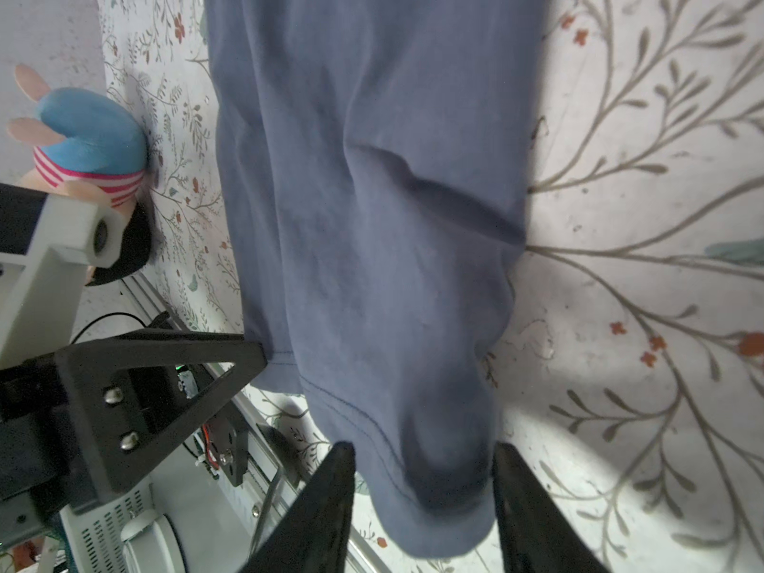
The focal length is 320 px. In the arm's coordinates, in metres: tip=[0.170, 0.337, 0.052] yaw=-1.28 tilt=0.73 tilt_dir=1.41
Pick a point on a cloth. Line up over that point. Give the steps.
Cloth: pixel (374, 126)
Going straight down, the gripper lands at: (452, 438)
Gap right in the picture ~ -0.037 m
Gap up in the picture ~ 0.098 m
Picture right, in the arm's axes = (cos(yaw), sin(yaw)) = (cos(-1.28), sin(-1.28)) = (0.287, -0.958)
Picture up, in the arm's axes = (-sin(yaw), cos(yaw)) = (0.958, 0.287)
Move = gap right * picture right + gap up * picture up = -0.037 * (0.287, -0.958) + 0.098 * (0.958, 0.287) = (0.083, 0.064) m
Target = tip + move = (0.170, 0.337) + (0.083, 0.064) = (0.253, 0.401) m
Length of the move = sqrt(0.083**2 + 0.064**2) = 0.105 m
Lined up already (within 0.02 m)? 0.105 >= 0.02, so no
